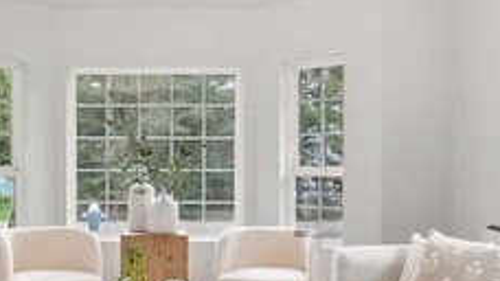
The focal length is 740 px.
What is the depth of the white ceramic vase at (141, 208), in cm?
568.8
